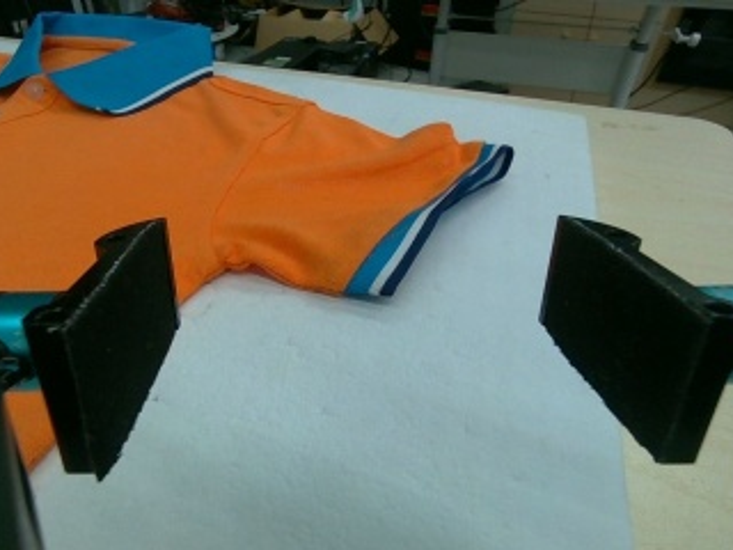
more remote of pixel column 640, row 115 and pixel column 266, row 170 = Pixel column 640, row 115.
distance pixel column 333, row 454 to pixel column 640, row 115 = 16.2 inches.
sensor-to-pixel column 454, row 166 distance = 10.6 inches.
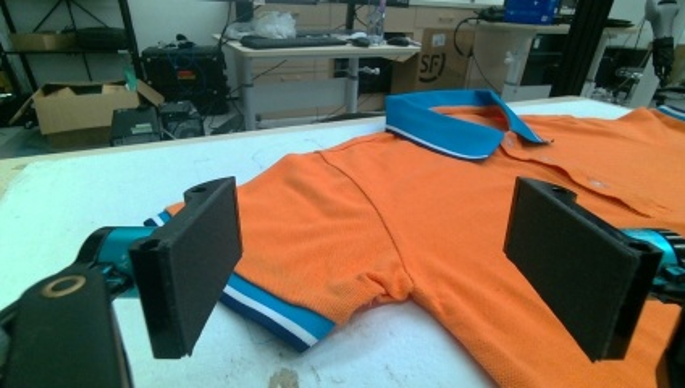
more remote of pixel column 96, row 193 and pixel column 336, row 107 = Pixel column 336, row 107.
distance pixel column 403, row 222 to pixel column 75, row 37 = 116.6 inches.
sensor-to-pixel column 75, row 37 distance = 91.3 inches.
